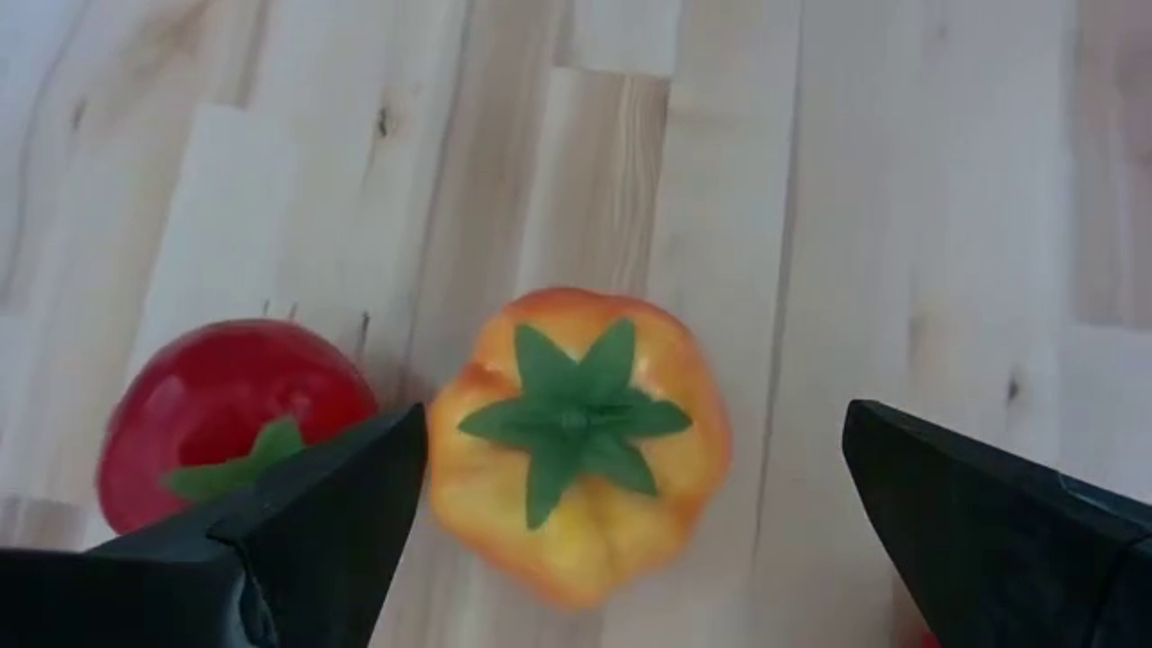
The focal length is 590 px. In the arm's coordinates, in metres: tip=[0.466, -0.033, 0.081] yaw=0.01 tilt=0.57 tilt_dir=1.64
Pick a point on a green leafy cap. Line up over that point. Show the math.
Green leafy cap: pixel (578, 414)
Spot straight below the gripper: (631, 435)
Error right in the picture ≈ -0.011 m
Error up in the picture ≈ 0.004 m
Picture right, in the arm's axes = (cos(yaw), sin(yaw)) = (cos(0.01), sin(0.01)) = (1.000, 0.010)
Picture up, in the arm's axes = (-sin(yaw), cos(yaw)) = (-0.010, 1.000)
Move = error right × picture right + error up × picture up = -0.011 × (1.000, 0.010) + 0.004 × (-0.010, 1.000) = (-0.011, 0.004) m
New position = tip + move = (0.466, -0.033) + (-0.011, 0.004) = (0.455, -0.029) m
Distance to move = √((-0.011)² + 0.004²) = 0.012 m
Already lined up (within 0.02 m)? 0.012 < 0.02, so yes
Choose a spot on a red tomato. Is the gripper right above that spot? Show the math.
Red tomato: pixel (249, 371)
Spot straight below the gripper: (631, 435)
Error right in the picture ≈ -0.090 m
Error up in the picture ≈ 0.015 m
Picture right, in the arm's axes = (cos(yaw), sin(yaw)) = (cos(0.01), sin(0.01)) = (1.000, 0.010)
Picture up, in the arm's axes = (-sin(yaw), cos(yaw)) = (-0.010, 1.000)
Move = error right × picture right + error up × picture up = -0.090 × (1.000, 0.010) + 0.015 × (-0.010, 1.000) = (-0.090, 0.014) m
New position = tip + move = (0.466, -0.033) + (-0.090, 0.014) = (0.376, -0.019) m
Distance to move = √((-0.090)² + 0.014²) = 0.091 m
Lined up (within 0.02 m)? 0.091 ≥ 0.02, so no
